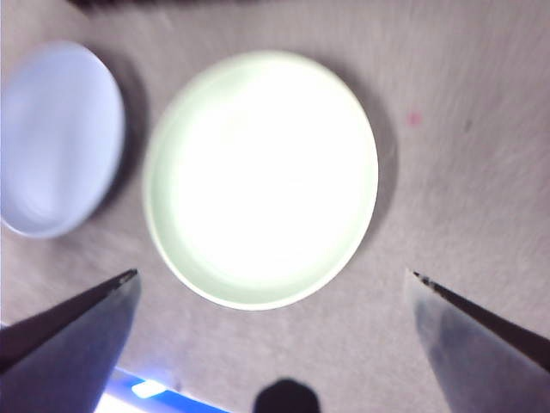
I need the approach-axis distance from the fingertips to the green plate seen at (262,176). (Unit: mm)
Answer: Roughly 197 millimetres.
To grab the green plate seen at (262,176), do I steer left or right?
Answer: Left.
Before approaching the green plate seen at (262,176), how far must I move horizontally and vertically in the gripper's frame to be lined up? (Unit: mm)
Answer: Left: 16 millimetres, down: 23 millimetres.
